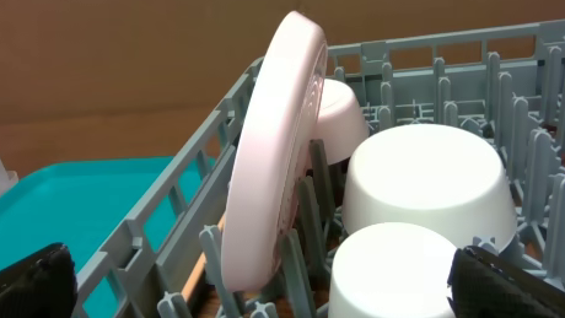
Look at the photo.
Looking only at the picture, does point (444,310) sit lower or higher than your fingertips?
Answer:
Point (444,310) is lower in the picture.
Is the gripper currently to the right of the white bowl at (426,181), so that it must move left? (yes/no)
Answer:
no
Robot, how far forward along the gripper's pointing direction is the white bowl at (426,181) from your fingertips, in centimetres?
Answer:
13.6 cm or so.
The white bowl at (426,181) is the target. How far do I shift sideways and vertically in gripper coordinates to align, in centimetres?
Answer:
You'd move 10.0 cm right and 6.5 cm down.
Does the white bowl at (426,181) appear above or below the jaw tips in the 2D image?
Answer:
In the 2D image, the white bowl at (426,181) is above the jaw tips.
